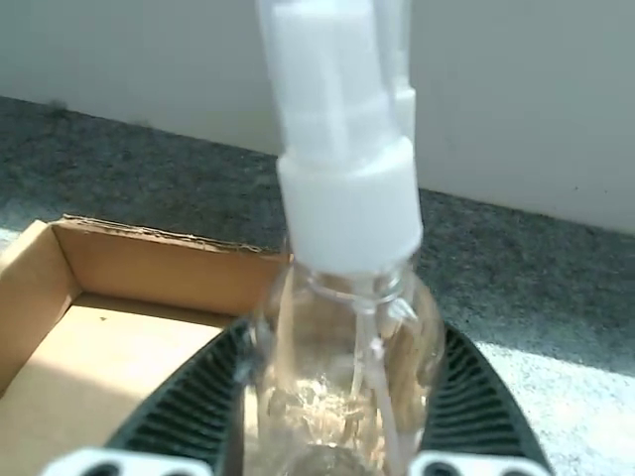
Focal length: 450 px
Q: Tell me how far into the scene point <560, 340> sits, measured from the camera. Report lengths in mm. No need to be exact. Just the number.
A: 215
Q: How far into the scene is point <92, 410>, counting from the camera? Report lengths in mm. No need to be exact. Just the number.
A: 162
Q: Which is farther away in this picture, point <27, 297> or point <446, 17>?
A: point <446, 17>
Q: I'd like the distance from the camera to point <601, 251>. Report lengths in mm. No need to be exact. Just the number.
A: 271
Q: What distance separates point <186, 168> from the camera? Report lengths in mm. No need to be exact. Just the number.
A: 280
